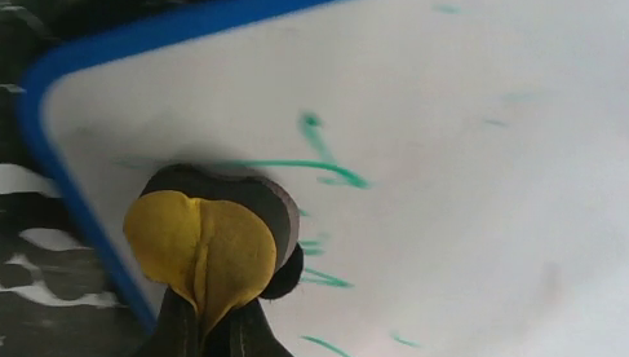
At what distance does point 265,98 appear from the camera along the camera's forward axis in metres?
0.12

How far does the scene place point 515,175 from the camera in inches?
4.93

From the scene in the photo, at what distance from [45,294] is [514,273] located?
125mm

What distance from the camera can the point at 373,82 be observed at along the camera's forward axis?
115mm

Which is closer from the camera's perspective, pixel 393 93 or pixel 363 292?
pixel 393 93

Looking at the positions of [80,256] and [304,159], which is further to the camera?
[80,256]

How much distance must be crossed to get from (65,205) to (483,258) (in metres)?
0.11

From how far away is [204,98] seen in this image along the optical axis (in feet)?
0.38

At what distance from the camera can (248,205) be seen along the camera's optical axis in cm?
11.6

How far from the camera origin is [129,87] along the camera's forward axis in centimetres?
11.6

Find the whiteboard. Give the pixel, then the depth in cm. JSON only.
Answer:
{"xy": [515, 210], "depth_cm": 13.0}

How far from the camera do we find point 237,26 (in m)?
0.11

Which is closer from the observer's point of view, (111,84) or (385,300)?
(111,84)

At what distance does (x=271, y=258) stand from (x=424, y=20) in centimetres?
5.2

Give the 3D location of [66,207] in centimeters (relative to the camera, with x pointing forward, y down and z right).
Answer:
(14.1, 0.7, -6.6)

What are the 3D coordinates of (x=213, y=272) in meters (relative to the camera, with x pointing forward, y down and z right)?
(0.111, 0.019, -0.020)

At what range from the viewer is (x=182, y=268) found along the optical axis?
0.364ft
